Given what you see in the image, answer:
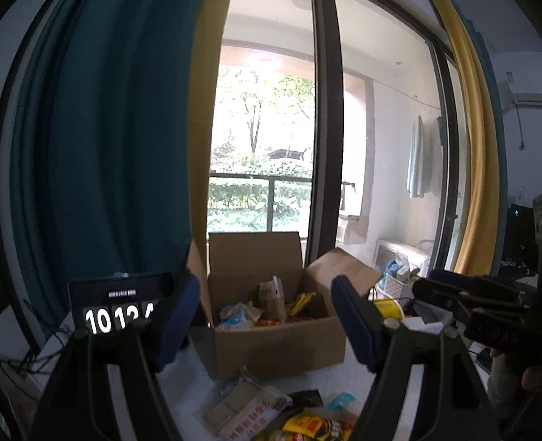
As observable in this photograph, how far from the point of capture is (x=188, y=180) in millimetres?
416

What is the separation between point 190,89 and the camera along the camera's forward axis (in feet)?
1.14

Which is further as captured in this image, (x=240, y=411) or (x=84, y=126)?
(x=84, y=126)

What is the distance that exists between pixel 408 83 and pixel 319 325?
2353mm

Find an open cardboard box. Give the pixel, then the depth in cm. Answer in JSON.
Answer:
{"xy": [283, 344], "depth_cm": 35.1}

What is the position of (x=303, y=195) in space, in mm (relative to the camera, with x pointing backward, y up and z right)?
(-2242, 256, 329)

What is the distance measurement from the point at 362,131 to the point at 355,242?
1231mm

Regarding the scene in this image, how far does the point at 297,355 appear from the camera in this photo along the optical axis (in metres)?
0.36

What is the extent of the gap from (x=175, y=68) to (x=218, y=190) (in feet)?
5.57

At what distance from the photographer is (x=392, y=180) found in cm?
217.3

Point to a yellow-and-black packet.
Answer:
[316, 428]

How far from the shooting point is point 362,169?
222.9 cm

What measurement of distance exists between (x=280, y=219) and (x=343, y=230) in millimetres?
700

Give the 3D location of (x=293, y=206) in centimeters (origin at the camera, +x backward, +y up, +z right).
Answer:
(-224.1, 13.8, 23.1)

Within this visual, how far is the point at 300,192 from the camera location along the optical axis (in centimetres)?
223.0

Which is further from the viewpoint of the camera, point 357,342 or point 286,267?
point 286,267

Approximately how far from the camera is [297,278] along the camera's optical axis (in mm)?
625

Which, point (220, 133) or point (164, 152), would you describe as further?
point (220, 133)

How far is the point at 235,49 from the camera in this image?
1.45m
